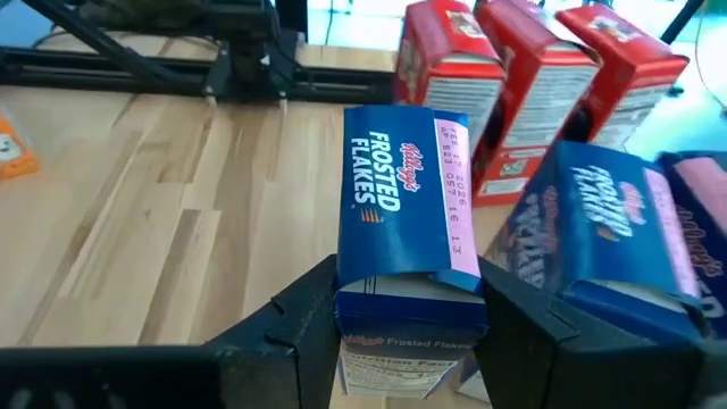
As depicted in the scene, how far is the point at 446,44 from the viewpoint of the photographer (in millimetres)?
182

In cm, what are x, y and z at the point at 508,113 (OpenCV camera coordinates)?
(8.1, -5.4, 21.7)

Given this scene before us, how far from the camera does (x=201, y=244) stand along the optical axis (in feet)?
1.33

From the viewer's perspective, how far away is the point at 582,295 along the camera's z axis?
0.343ft

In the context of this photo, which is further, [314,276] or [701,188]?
[701,188]

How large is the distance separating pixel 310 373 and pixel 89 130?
1.917 feet

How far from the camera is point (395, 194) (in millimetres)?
95

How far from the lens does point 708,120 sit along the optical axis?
7.498 ft

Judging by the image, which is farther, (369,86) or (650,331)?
(369,86)

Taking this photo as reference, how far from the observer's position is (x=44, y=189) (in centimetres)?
42.8

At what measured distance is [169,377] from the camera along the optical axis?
0.04m

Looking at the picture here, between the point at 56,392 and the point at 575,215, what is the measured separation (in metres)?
0.13

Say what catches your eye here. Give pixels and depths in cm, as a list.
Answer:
- blue cereal box (408, 205): 9.3 cm

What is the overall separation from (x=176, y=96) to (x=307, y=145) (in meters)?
0.23

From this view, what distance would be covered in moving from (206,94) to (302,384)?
1.846 ft

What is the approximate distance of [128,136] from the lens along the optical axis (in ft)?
1.64

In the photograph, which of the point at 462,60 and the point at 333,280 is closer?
the point at 333,280

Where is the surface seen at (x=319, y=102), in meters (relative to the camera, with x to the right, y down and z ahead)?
(-0.082, -0.164, 0.592)
